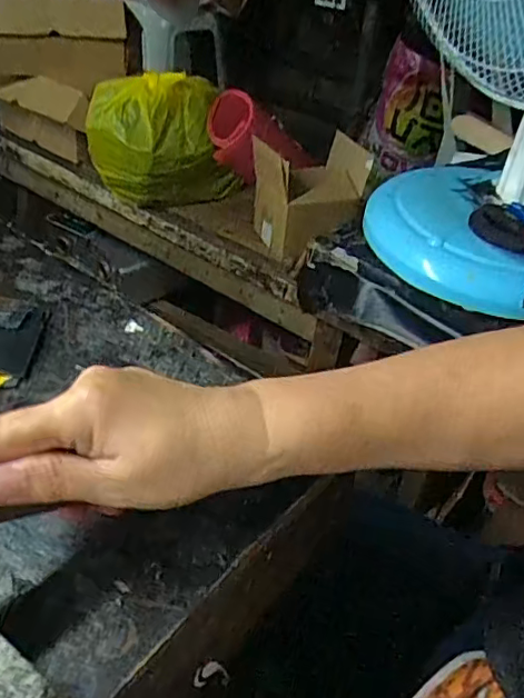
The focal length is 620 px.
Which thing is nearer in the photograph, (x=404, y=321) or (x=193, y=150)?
(x=404, y=321)

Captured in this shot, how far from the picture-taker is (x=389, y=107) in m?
2.03

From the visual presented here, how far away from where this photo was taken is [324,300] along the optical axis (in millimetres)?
743

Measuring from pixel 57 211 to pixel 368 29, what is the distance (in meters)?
1.39

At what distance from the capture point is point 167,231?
1171 millimetres

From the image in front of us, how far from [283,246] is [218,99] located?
0.31 meters

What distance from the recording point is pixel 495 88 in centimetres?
61.7

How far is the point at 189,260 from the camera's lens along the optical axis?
115.7cm

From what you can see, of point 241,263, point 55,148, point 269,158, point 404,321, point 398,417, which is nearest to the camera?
point 398,417

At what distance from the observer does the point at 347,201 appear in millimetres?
1011

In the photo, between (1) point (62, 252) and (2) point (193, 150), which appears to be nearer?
(2) point (193, 150)

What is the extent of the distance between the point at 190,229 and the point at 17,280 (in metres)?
0.68

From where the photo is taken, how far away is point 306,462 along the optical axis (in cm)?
29.1

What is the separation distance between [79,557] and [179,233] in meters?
0.91

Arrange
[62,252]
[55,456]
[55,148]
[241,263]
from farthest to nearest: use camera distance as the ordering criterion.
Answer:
[62,252] > [55,148] > [241,263] > [55,456]

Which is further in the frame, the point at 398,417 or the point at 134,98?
the point at 134,98

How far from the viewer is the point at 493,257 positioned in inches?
25.29

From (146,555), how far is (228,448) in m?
0.08

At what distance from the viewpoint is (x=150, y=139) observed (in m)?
1.05

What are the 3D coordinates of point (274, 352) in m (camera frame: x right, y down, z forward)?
(0.026, 0.009, 1.307)

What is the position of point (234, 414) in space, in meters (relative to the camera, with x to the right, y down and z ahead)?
(-0.013, 0.030, 0.283)

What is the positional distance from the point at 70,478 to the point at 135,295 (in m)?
1.15

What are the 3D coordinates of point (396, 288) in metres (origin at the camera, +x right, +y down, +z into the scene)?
(0.148, -0.066, 0.679)
